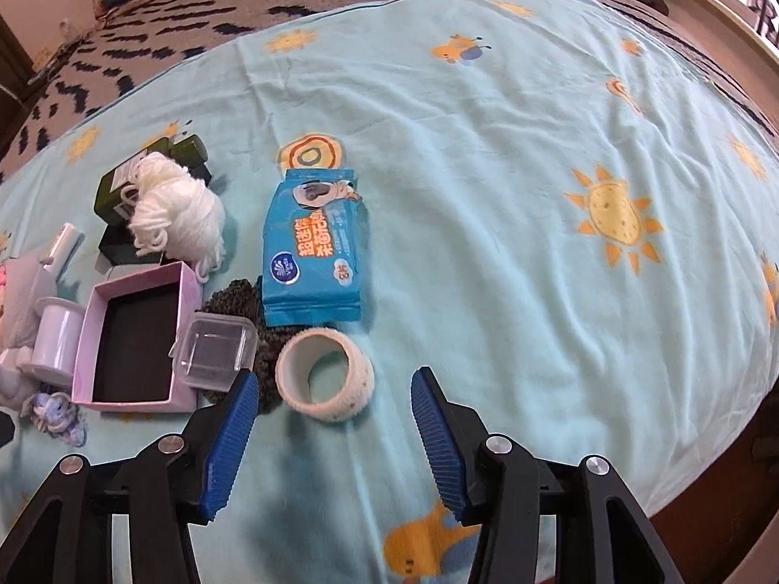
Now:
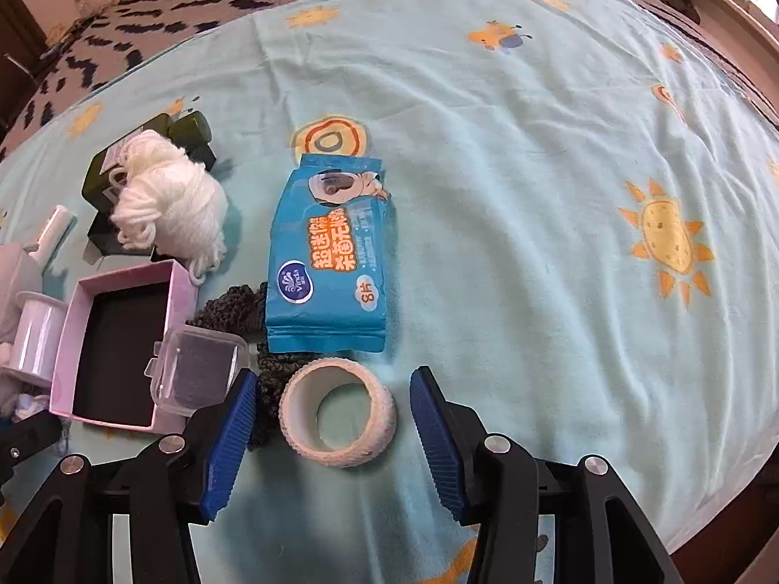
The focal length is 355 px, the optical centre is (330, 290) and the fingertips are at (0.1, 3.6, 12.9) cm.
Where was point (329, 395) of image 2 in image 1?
[318, 362]
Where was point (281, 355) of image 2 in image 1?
[277, 327]
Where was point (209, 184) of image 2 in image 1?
[209, 196]
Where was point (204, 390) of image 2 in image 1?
[216, 364]
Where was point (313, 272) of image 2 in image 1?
[299, 259]
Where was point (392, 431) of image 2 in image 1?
[372, 386]
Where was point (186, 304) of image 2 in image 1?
[194, 297]
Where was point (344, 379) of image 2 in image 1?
[328, 345]
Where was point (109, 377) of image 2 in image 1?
[125, 368]
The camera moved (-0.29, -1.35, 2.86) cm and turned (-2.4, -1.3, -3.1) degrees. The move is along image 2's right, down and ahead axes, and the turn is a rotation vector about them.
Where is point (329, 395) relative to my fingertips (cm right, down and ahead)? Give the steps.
Match in image 1: (318, 362)
Lens distortion: small
With the camera's turn undone = (318, 362) rotated by (2.4, 1.3, 3.1) degrees = (323, 346)
Disparity in y = 346 - 395 = -49 px
Pixels from centre = 346 - 290 = 56 px
Depth = (focal length * move down - pixels from centre * move ahead) / disparity = (355 * (-1.35) - 56 * 2.86) / (-49) = (-479.25 - 160.16) / (-49) = -639.41 / (-49) = 13.0 cm
Right of the camera ~ 0.0 cm
Down from the camera ~ 4.0 cm
From the fingertips = (right, down, depth) - fingertips = (0.0, 4.0, 13.0) - (0.1, 3.6, 12.9) = (-0.1, 0.4, 0.1) cm
Would closing now pinch that exact spot? yes
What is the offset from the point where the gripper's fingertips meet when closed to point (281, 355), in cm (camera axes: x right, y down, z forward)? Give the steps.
Match in image 1: (277, 327)
Lens distortion: small
With the camera's turn undone = (277, 327) rotated by (2.4, 1.3, 3.1) degrees = (284, 309)
Disparity in y = 309 - 355 = -46 px
Pixels from centre = 309 - 290 = 19 px
Depth = (focal length * move down - pixels from centre * move ahead) / disparity = (355 * (-1.35) - 19 * 2.86) / (-46) = (-479.25 - 54.34) / (-46) = -533.59 / (-46) = 11.6 cm
Right of the camera = (x - centre x) * depth / focal length = (281 - 330) * 11.6 / 355 = -1.6 cm
Down from the camera = (y - centre y) * depth / focal length = (355 - 290) * 11.6 / 355 = 2.1 cm
From the fingertips = (right, down, depth) - fingertips = (-1.6, 2.1, 11.6) - (0.1, 3.6, 12.9) = (-1.7, -1.5, -1.3) cm
Would closing now pinch that exact spot? maybe
